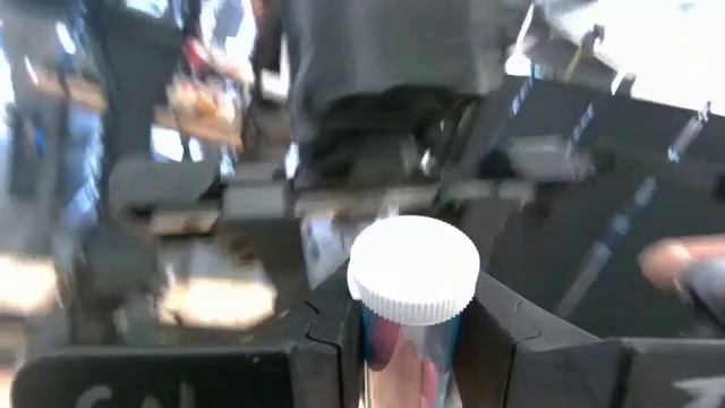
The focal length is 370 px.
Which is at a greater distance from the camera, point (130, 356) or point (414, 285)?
point (414, 285)
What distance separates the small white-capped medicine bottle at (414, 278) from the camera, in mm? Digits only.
71
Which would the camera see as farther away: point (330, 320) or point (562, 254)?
point (562, 254)
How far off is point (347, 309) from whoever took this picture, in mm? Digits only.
71
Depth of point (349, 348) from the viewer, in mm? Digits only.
69
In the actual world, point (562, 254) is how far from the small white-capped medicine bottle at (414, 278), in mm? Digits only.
2231
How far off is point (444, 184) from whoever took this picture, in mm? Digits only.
161
